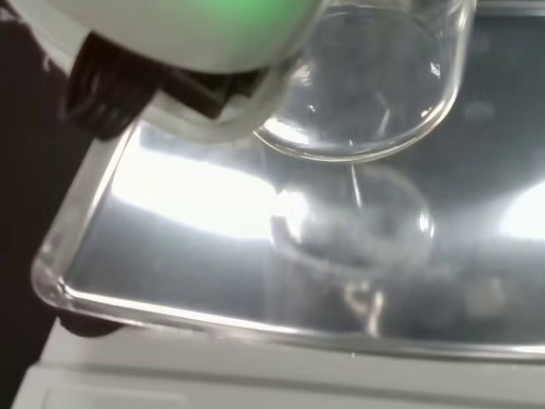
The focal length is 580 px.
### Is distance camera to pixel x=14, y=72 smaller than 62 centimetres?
yes

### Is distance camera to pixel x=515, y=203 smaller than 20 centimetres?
yes

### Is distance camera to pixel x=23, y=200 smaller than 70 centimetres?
yes

